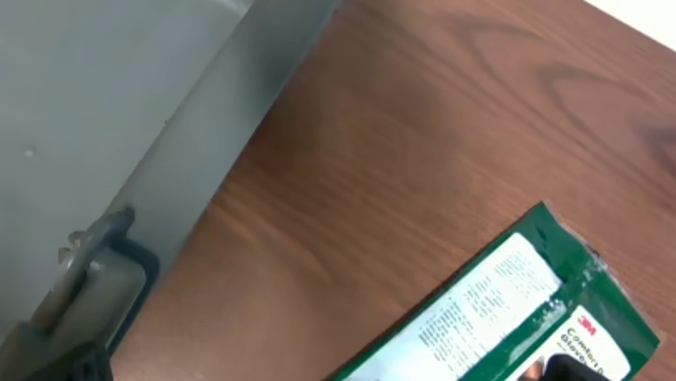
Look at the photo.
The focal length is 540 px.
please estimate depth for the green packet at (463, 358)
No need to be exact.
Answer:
~38 centimeters.
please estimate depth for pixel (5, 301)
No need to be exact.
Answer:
~33 centimeters.
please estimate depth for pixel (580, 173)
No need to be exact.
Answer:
~46 centimeters.
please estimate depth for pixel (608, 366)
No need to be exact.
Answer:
~40 centimeters.
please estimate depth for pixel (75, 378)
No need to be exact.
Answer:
~9 centimeters.
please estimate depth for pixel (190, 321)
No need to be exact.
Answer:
~36 centimeters.
